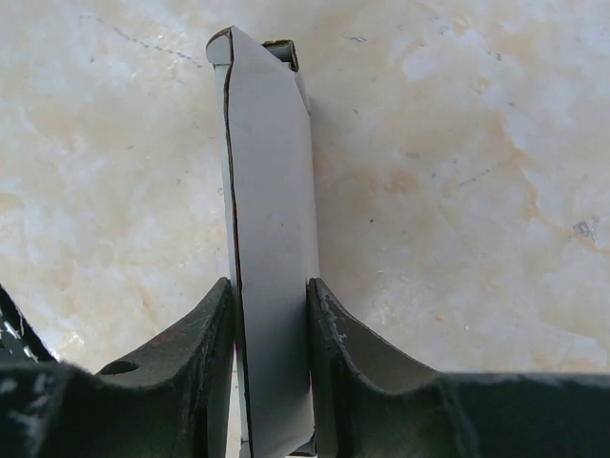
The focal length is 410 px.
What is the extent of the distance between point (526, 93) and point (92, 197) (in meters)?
0.219

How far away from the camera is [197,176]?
0.678 feet

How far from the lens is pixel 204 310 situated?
0.359ft

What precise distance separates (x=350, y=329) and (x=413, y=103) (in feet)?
0.443

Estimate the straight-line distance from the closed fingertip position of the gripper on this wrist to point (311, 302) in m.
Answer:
0.026

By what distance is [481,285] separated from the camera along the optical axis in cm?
20.3

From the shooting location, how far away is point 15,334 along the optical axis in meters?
0.221

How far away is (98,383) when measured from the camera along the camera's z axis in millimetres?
38

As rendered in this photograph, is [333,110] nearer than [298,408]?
No

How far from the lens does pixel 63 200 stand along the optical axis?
0.212 metres

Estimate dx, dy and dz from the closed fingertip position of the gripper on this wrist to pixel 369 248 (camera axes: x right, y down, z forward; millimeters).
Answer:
(43, -12, 56)

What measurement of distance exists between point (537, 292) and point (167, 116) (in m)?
0.201

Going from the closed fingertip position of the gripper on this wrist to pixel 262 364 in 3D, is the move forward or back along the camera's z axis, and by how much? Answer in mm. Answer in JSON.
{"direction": "back", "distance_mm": 27}

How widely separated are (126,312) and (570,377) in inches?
8.63

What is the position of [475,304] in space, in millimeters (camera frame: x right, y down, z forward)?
(83, 37, 204)

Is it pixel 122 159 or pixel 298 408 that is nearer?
pixel 298 408

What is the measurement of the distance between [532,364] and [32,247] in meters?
0.266

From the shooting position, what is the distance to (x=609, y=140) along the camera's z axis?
0.634 ft

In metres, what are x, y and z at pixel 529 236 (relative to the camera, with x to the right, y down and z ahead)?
(0.106, 0.003, 0.200)

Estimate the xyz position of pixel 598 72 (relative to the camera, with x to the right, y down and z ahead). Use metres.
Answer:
(0.132, -0.070, 0.191)

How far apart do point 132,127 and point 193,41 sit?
5.3 cm

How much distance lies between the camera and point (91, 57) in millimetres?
204

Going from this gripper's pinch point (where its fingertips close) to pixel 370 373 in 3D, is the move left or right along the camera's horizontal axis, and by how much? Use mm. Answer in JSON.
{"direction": "right", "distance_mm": 22}

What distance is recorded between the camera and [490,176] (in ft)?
0.650
